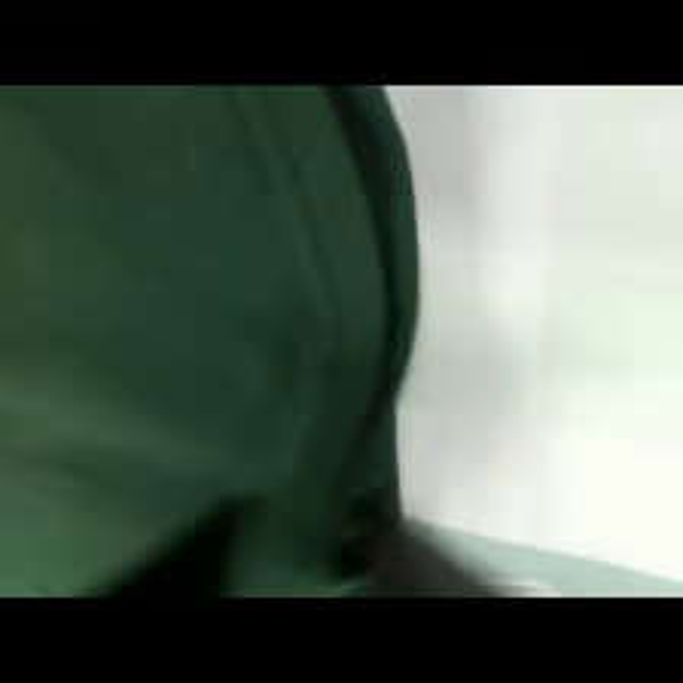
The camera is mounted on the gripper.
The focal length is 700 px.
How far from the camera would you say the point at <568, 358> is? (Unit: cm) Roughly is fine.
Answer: 16
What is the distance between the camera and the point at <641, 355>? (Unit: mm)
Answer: 154
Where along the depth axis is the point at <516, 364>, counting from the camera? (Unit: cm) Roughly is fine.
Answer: 17
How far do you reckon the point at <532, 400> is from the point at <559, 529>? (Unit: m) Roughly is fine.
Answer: 0.05
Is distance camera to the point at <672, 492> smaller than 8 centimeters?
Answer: No
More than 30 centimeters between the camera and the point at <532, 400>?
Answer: No
